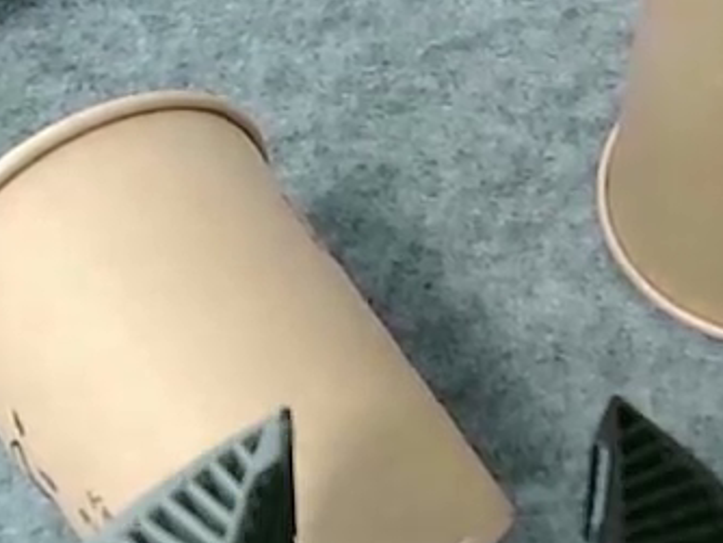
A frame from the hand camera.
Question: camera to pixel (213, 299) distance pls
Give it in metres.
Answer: 0.153 m

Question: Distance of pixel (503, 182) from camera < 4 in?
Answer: no

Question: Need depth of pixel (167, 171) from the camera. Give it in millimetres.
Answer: 162 mm

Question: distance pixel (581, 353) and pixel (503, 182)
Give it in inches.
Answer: 1.8 in

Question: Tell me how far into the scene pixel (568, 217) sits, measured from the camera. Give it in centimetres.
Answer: 21.6 cm

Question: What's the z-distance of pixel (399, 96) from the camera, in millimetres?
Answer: 243 mm

